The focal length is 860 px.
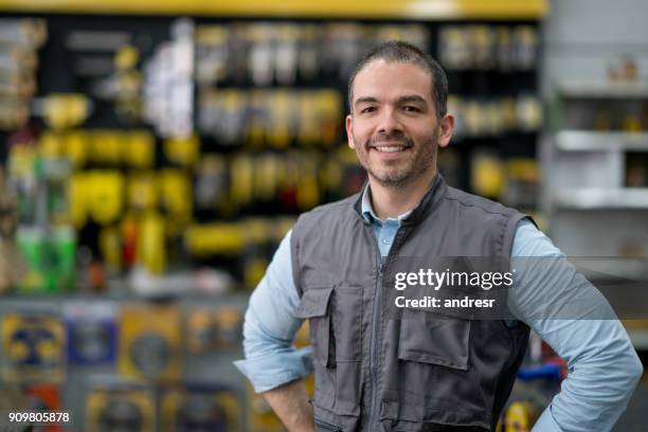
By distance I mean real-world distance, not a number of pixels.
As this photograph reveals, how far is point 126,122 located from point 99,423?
2.87 metres

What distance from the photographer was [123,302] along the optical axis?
3195 millimetres

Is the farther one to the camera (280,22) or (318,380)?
(280,22)

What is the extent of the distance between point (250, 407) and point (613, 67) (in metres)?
3.65

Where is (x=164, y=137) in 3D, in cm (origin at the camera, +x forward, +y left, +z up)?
(526, 97, 48)

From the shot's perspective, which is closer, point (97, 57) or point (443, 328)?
point (443, 328)

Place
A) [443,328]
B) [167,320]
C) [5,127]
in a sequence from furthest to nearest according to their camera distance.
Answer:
[5,127]
[167,320]
[443,328]

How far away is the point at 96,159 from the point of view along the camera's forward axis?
5.23m

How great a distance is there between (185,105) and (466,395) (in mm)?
4188

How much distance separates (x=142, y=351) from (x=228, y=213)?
221 cm

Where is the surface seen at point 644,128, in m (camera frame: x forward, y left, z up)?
(5.54, -2.05, 0.56)

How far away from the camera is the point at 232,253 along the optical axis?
17.4 feet

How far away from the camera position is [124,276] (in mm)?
5121

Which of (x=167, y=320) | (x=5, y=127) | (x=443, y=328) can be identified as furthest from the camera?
(x=5, y=127)

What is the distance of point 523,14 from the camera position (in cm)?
531

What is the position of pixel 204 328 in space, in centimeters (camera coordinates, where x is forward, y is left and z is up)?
(322, 44, -42)

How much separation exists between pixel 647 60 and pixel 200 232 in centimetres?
311

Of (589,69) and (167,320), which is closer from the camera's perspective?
(167,320)

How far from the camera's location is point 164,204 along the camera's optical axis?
17.2ft

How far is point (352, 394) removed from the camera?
1333 millimetres

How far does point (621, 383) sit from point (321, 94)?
4.21 m

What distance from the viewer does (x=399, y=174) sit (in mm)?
1346

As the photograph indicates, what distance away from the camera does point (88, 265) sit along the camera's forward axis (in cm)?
503
